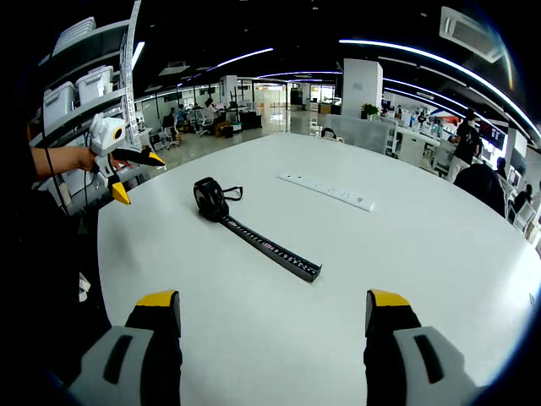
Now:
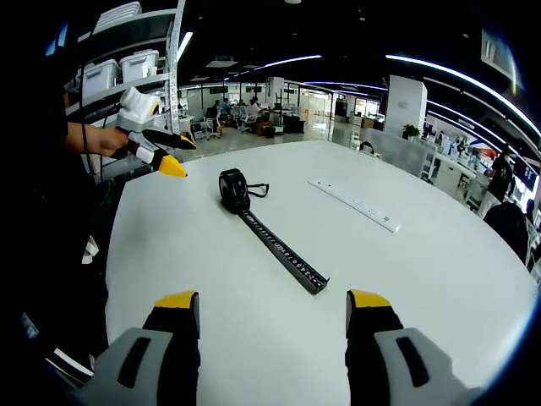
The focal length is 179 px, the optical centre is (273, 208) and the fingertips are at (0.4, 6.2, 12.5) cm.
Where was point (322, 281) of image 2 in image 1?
[316, 269]
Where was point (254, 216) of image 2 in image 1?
[236, 221]
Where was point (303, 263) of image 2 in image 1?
[293, 256]
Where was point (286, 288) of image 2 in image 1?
[280, 281]
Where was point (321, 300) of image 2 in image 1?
[318, 287]
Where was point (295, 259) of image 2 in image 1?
[285, 254]
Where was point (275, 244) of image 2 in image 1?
[263, 243]
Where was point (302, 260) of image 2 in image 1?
[292, 253]
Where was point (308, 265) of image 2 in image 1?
[299, 257]
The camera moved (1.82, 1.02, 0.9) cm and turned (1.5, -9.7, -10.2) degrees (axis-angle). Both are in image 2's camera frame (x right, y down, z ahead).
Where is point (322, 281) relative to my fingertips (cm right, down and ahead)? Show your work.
Match in image 1: (316, 269)
Lens distortion: too large to triangulate
Estimated depth ≈ 23.5 cm
Right of the camera ≈ 7.1 cm
Down from the camera ≈ 10.5 cm
From the fingertips = (right, down, depth) - fingertips = (7.1, 10.5, 23.5) - (0.4, 6.2, 12.5) = (6.7, 4.3, 11.0) cm
Between the fingers? no
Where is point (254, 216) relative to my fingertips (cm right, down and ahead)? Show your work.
Match in image 1: (236, 221)
Lens distortion: too large to triangulate
Estimated depth ≈ 37.3 cm
Right of the camera ≈ -3.8 cm
Down from the camera ≈ 1.8 cm
From the fingertips = (right, down, depth) - fingertips = (-3.8, 1.8, 37.3) - (0.4, 6.2, 12.5) = (-4.2, -4.4, 24.8) cm
Between the fingers? no
